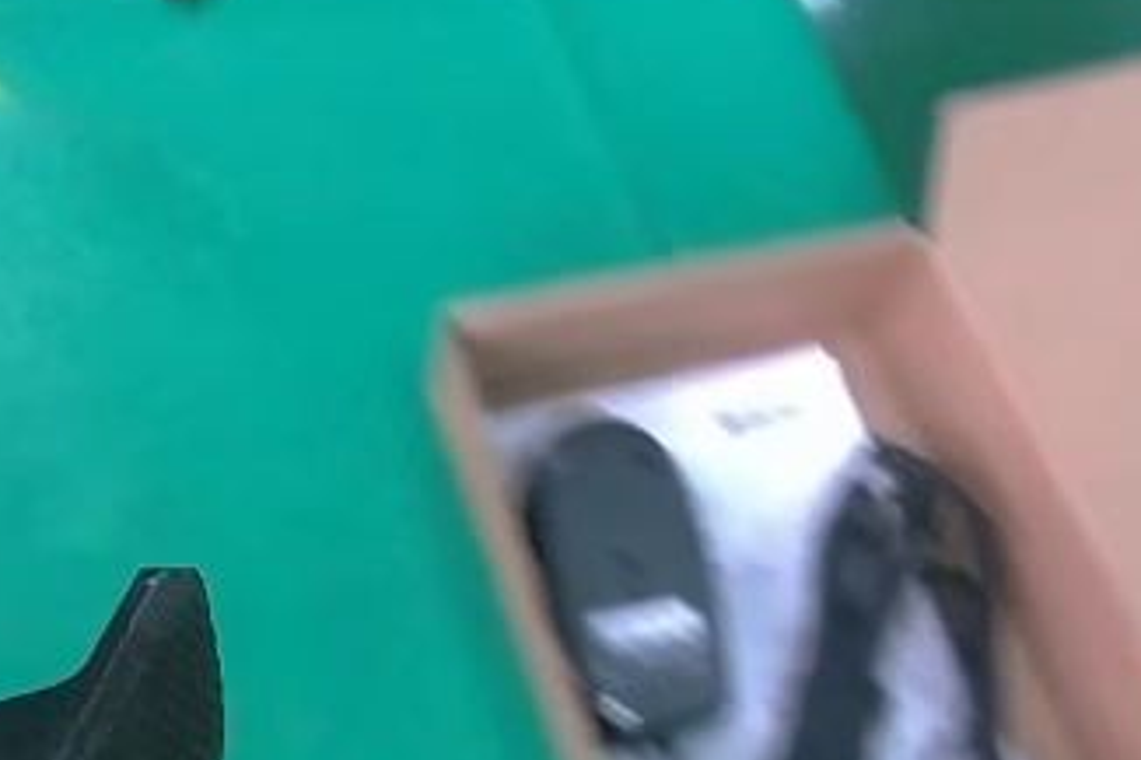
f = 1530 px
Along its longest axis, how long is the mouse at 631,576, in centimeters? about 10.4cm
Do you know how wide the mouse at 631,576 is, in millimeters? about 55mm
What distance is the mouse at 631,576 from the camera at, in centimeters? about 49.1cm
